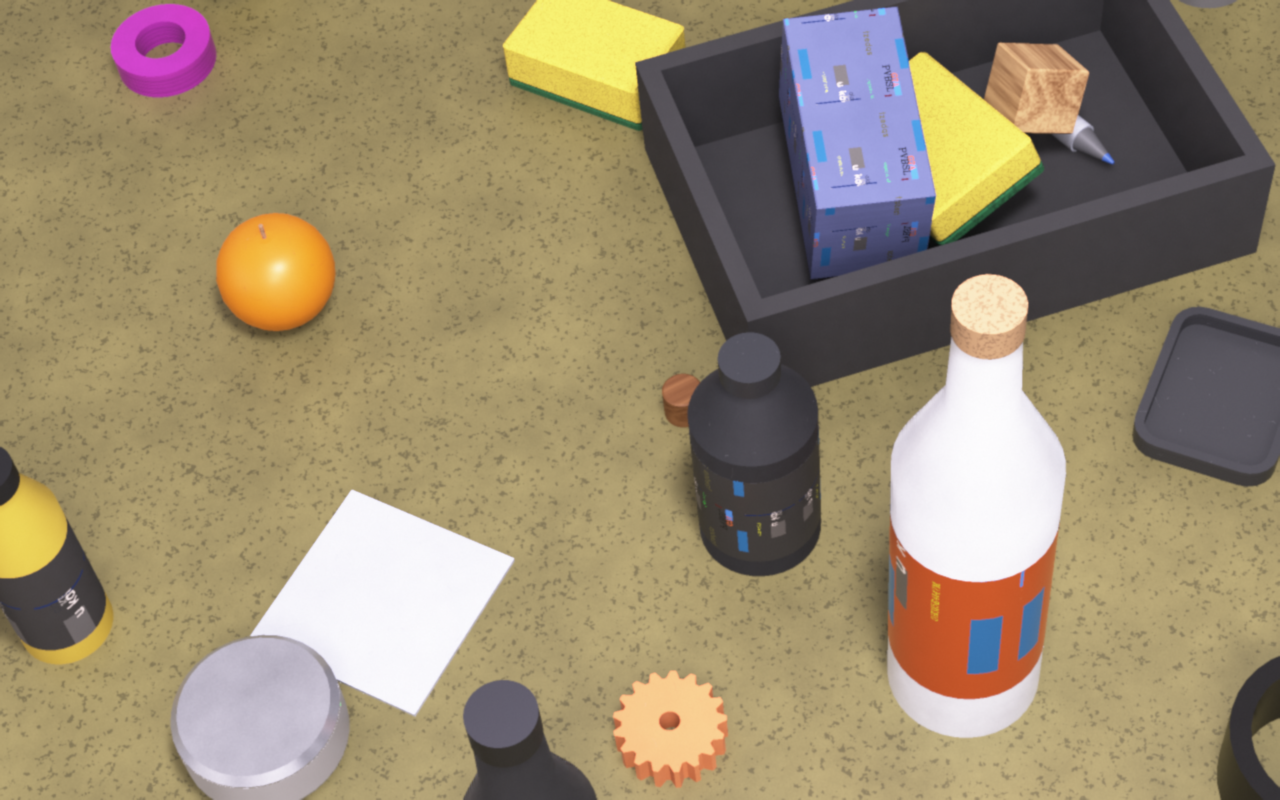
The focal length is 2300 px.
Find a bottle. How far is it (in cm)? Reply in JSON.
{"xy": [973, 528], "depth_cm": 98.4}
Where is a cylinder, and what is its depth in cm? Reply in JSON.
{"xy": [678, 398], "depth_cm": 124.4}
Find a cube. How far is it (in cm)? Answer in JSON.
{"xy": [1036, 87], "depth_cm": 129.2}
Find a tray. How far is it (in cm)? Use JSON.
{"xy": [1214, 398], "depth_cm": 123.9}
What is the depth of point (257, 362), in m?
1.308
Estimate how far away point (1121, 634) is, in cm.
116.4
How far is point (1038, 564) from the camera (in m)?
1.023
